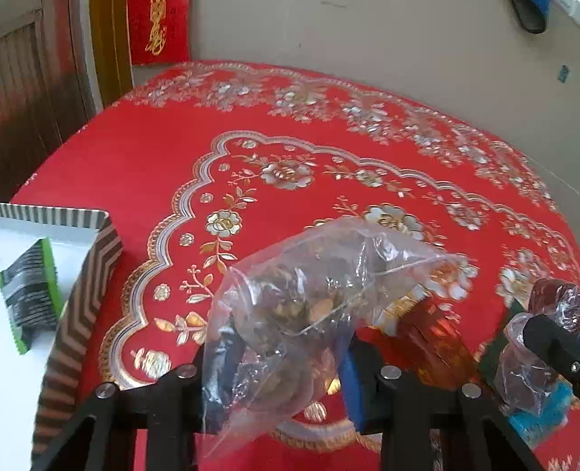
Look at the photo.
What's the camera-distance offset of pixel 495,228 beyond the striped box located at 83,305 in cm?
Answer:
Around 14 centimeters
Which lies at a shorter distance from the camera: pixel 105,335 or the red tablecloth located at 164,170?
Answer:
Pixel 105,335
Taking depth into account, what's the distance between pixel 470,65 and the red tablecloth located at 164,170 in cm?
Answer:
Around 60 centimeters
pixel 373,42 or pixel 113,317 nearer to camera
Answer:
Pixel 113,317
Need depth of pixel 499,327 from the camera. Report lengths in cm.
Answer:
Around 17 centimeters
